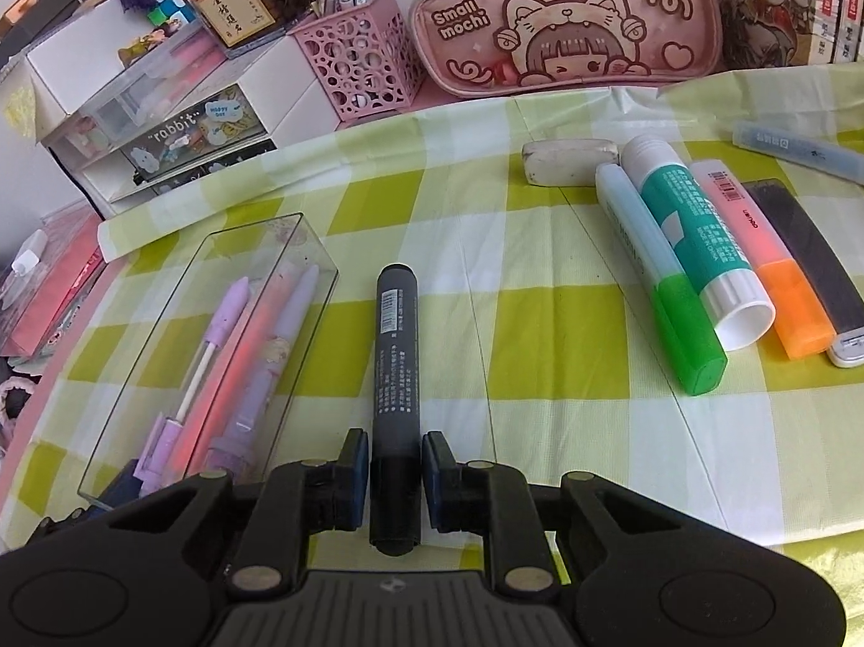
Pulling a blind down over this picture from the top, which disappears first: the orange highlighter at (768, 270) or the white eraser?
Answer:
the white eraser
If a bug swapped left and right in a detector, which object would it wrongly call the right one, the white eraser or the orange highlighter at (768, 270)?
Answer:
the white eraser
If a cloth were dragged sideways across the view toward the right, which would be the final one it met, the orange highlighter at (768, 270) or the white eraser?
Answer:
the orange highlighter
